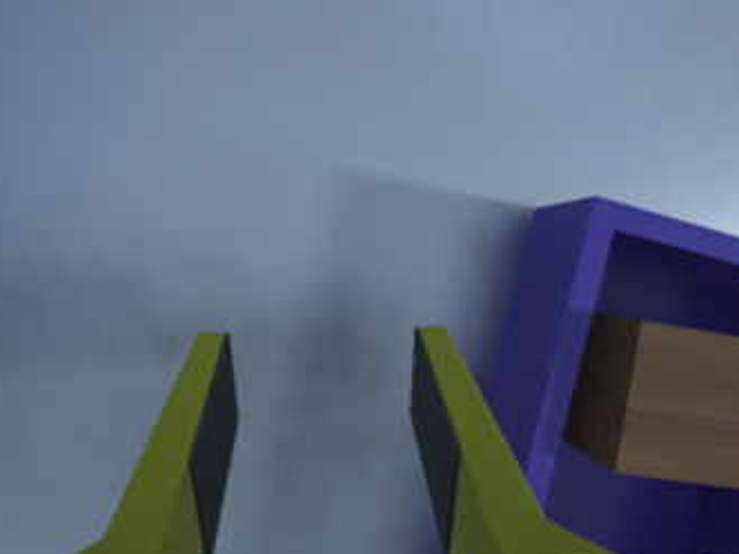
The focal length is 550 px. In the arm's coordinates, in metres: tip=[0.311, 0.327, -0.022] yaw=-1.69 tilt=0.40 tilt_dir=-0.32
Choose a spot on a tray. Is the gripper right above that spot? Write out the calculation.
Tray: pixel (675, 297)
Where the gripper would land: (313, 351)
Error right in the image ≈ 0.098 m
Error up in the image ≈ 0.011 m
Image right, in the arm's axes = (cos(yaw), sin(yaw)) = (cos(-1.69), sin(-1.69)) = (-0.119, -0.993)
Image up, in the arm's axes = (-sin(yaw), cos(yaw)) = (0.993, -0.119)
Move = error right × image right + error up × image up = 0.098 × (-0.119, -0.993) + 0.011 × (0.993, -0.119) = (-0.001, -0.099) m
Target = tip + move = (0.311, 0.327) + (-0.001, -0.099) = (0.310, 0.228) m
Distance to move = √((-0.001)² + (-0.099)²) = 0.099 m
Lined up (within 0.02 m)? 0.099 ≥ 0.02, so no
